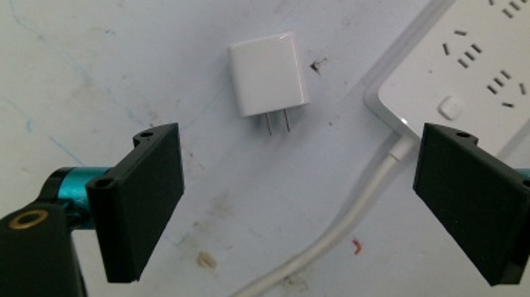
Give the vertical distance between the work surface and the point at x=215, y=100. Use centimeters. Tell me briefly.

Relative to the work surface, the height of the point at x=215, y=100 is 0.0 cm.

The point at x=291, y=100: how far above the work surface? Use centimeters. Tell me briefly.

Relative to the work surface, the height of the point at x=291, y=100 is 2.8 cm.

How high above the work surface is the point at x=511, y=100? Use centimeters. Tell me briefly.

Relative to the work surface, the height of the point at x=511, y=100 is 2.9 cm.

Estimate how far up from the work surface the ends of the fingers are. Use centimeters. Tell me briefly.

The tool tip's height over the work surface is 11.4 cm.

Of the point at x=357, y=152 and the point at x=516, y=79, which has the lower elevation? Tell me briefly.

Of the point at x=357, y=152 and the point at x=516, y=79, the point at x=357, y=152 is lower.

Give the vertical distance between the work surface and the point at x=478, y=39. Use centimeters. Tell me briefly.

Measured up from the work surface, the point at x=478, y=39 is at 2.9 cm.

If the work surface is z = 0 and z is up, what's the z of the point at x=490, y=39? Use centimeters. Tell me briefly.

Measured up from the work surface, the point at x=490, y=39 is at 2.9 cm.

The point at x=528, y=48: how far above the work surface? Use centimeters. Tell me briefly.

Measured up from the work surface, the point at x=528, y=48 is at 2.9 cm.

